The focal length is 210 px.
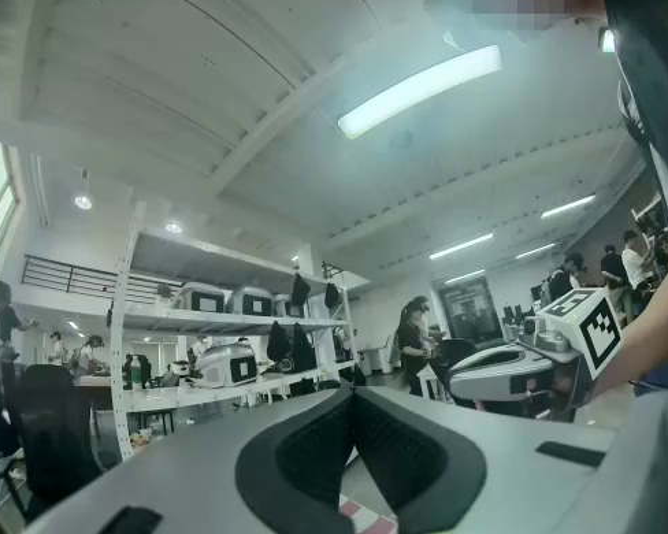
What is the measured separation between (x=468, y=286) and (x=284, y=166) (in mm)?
6158

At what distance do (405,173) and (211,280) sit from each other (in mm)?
2281

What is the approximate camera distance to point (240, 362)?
45.24 inches

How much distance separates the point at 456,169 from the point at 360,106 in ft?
5.401

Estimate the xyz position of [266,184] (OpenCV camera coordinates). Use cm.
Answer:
(-72.1, -89.0, 212.0)

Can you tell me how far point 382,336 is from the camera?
204.84 inches

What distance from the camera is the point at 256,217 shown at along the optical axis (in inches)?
92.18

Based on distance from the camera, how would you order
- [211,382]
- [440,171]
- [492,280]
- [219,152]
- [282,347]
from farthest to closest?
[492,280] > [440,171] > [219,152] > [282,347] > [211,382]

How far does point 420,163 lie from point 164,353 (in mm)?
7759

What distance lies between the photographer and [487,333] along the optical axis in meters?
5.197

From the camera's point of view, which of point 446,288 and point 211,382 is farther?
point 446,288

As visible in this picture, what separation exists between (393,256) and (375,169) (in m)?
2.481

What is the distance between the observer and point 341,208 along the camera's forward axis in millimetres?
2720

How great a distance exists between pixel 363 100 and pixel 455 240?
349.9cm

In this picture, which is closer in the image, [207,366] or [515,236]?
[207,366]

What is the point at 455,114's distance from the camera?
1529 mm

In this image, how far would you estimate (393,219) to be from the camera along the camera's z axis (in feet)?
9.308

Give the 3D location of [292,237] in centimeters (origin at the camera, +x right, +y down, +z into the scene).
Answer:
(-55.1, -39.3, 272.2)

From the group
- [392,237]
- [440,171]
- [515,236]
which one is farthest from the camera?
[515,236]

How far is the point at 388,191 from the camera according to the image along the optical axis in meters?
2.491

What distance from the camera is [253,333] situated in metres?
1.778

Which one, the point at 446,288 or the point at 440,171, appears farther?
the point at 446,288

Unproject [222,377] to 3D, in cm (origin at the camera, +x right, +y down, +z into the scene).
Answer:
(-65.4, 61.9, 101.8)
